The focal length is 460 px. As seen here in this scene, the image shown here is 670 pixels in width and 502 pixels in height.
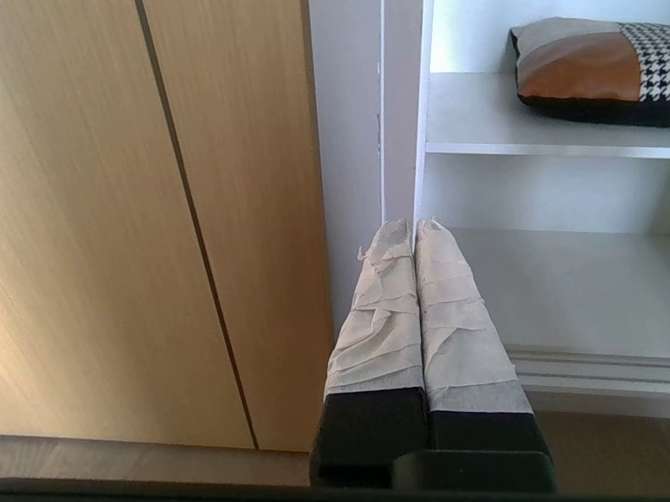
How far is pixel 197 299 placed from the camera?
2.229ft

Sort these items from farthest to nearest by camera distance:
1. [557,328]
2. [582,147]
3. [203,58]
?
1. [557,328]
2. [582,147]
3. [203,58]

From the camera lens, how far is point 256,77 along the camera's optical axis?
50.2 cm

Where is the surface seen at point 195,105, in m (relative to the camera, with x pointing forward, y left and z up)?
(0.526, 0.156, 0.164)

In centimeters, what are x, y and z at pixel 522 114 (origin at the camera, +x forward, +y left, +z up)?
(85.9, -36.3, 26.4)

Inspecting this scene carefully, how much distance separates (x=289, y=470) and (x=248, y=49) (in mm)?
779

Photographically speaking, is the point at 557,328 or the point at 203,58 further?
the point at 557,328

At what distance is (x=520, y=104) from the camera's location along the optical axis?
2.951 feet

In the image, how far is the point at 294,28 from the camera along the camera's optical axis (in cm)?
46.8

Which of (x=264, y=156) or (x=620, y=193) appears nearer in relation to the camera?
(x=264, y=156)

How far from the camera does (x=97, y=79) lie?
1.708ft

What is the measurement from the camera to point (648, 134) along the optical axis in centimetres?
74.3

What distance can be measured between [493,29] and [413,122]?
1.950 feet

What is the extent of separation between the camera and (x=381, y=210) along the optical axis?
71.8 cm

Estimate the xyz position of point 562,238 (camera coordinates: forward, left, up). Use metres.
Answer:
(1.290, -0.669, 0.035)

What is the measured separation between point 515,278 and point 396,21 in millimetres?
812

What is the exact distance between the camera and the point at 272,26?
473mm

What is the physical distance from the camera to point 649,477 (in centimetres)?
80.1

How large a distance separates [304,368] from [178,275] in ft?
0.819

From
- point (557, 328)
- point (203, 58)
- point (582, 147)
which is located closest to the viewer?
point (203, 58)

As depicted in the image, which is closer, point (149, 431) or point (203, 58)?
point (203, 58)

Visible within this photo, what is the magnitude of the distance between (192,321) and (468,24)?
905 millimetres

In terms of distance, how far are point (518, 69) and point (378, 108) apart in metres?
0.389
